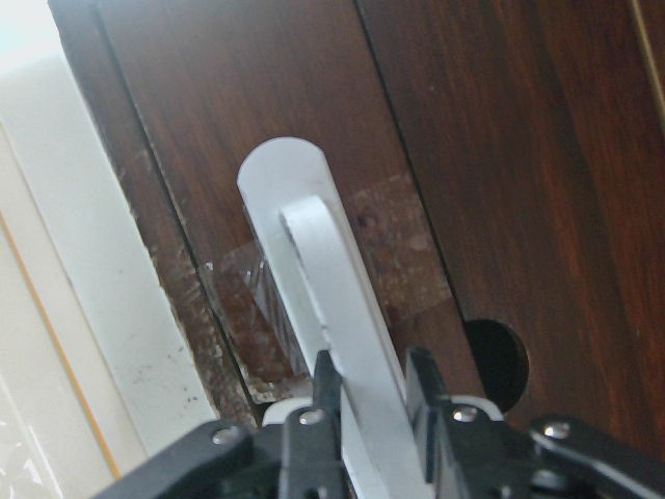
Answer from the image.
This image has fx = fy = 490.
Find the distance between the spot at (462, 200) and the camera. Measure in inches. 6.8in
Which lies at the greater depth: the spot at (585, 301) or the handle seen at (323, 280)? the spot at (585, 301)
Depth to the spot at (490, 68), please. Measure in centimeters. 17.2cm
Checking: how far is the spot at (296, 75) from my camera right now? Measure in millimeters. 162mm
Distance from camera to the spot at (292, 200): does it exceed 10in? no
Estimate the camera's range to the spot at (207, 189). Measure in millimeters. 160mm
